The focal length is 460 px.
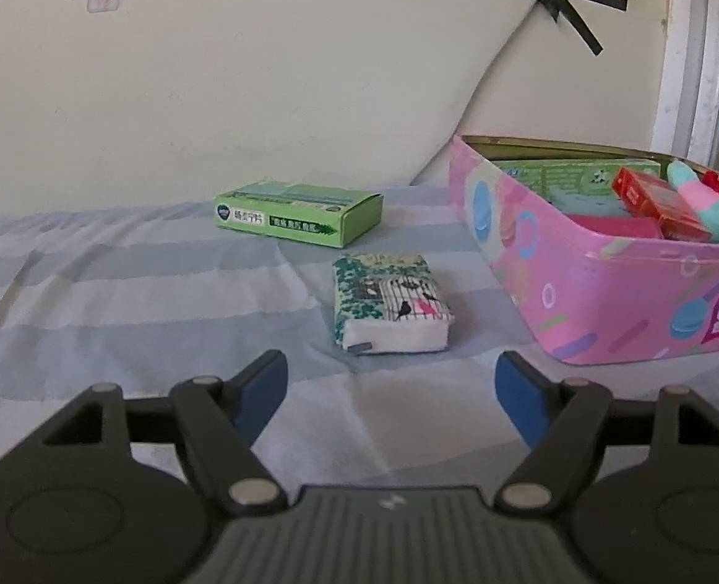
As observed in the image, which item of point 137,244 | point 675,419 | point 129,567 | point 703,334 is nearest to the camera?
point 129,567

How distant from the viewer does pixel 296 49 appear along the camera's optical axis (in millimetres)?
421

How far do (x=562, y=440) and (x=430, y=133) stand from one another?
0.484 metres

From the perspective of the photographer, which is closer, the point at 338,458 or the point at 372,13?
the point at 338,458

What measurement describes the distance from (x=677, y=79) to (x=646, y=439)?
0.715 metres

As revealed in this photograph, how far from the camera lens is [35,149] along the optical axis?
386 mm

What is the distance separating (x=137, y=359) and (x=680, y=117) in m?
0.766

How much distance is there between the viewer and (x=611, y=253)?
0.194 m

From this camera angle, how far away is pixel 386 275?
26.1 centimetres

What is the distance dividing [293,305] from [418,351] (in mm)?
84

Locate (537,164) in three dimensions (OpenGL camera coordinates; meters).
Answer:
(0.186, 0.133, -0.446)

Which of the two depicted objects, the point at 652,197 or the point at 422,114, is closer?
the point at 652,197

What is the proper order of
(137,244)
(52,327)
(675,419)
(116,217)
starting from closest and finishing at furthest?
(675,419) < (52,327) < (137,244) < (116,217)

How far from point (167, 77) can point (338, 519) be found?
0.459 m

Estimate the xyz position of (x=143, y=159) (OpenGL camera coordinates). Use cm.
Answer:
(-22.8, 13.4, -43.1)

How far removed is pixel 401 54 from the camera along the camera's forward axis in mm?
452

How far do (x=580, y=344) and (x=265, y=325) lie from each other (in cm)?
17.4

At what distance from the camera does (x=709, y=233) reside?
28.7 centimetres

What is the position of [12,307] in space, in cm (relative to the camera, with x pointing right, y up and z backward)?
(-24.6, -1.7, -25.7)

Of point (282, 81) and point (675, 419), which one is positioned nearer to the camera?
point (675, 419)

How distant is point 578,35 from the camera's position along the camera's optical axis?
1.609ft

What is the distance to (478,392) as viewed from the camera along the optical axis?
0.710ft

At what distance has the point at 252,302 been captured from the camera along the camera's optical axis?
0.283 m
